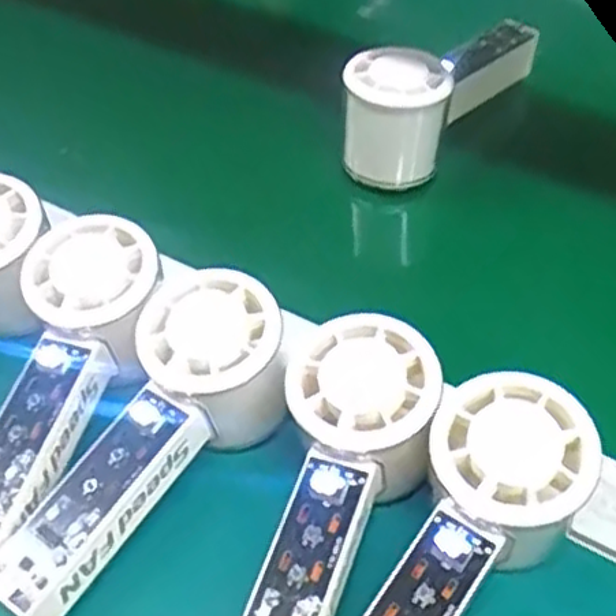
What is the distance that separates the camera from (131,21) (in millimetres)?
930

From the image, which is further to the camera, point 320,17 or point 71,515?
point 320,17

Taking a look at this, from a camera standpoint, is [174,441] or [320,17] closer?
[174,441]

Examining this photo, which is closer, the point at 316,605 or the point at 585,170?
the point at 316,605

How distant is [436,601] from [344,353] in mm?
95

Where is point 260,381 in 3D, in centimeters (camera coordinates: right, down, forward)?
(-1.9, 2.9, 32.8)

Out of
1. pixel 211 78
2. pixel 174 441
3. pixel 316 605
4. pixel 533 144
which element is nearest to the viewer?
pixel 316 605

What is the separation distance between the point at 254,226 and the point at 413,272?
0.777m

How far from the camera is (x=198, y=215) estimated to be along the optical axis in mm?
1324

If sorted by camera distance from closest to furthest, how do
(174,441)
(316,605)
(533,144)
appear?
(316,605) → (174,441) → (533,144)

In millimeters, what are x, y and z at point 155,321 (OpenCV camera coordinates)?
(-60, 5, 333)

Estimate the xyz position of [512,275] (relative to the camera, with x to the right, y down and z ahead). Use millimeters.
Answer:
(143, -23, 592)

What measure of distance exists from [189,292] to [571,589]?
0.186m

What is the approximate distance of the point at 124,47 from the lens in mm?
947

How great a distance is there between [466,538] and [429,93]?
0.819ft

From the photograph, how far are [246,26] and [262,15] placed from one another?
0.037 metres

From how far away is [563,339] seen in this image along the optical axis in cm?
61.5

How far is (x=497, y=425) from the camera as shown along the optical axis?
0.301 metres

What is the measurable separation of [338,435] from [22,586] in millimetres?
123

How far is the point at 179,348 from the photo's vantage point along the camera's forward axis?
329 millimetres

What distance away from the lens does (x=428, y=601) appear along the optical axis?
11.03 inches

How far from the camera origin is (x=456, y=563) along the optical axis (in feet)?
0.937

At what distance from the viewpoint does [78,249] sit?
1.178 feet
